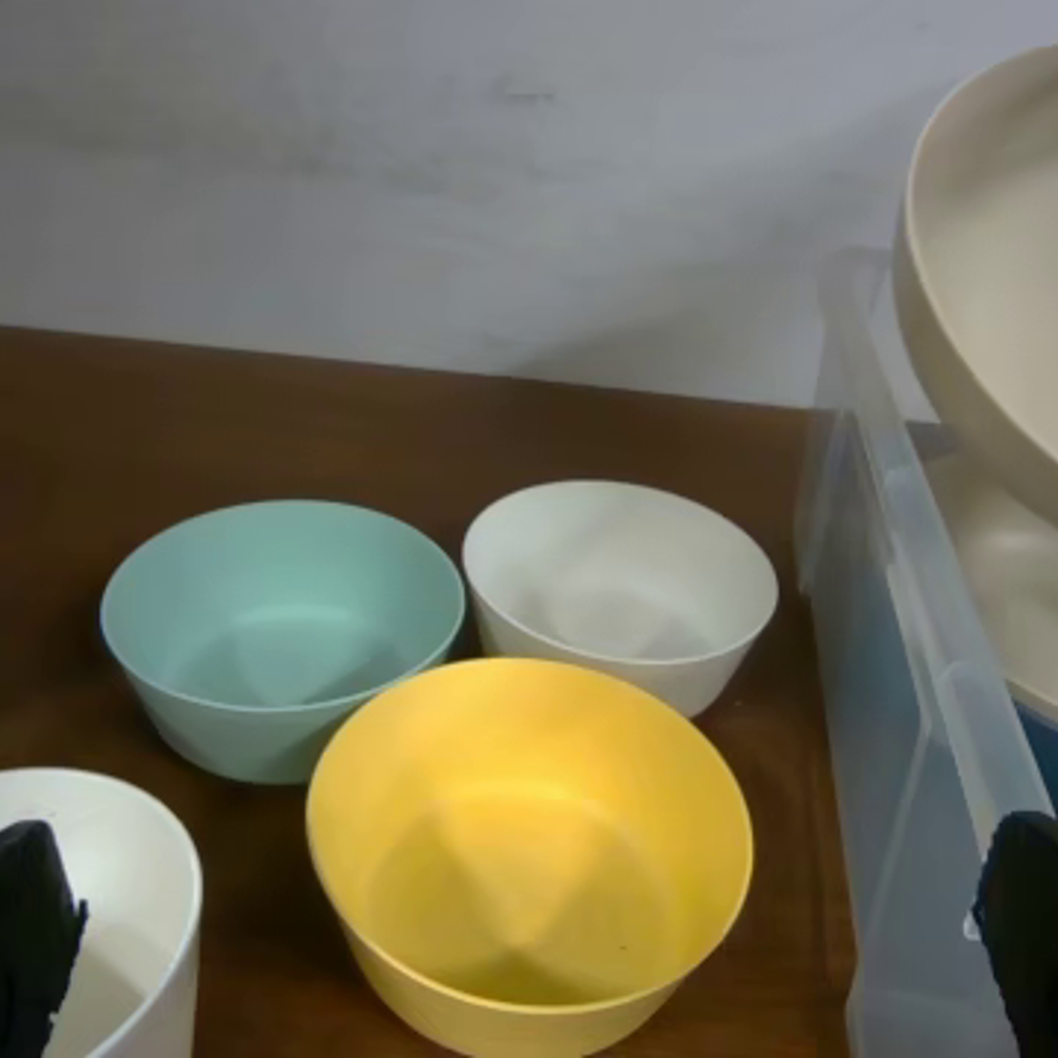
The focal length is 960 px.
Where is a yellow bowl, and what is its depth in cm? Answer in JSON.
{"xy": [524, 803], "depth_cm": 30.7}
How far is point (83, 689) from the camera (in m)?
0.344
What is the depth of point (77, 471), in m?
0.472
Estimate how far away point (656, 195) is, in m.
0.560
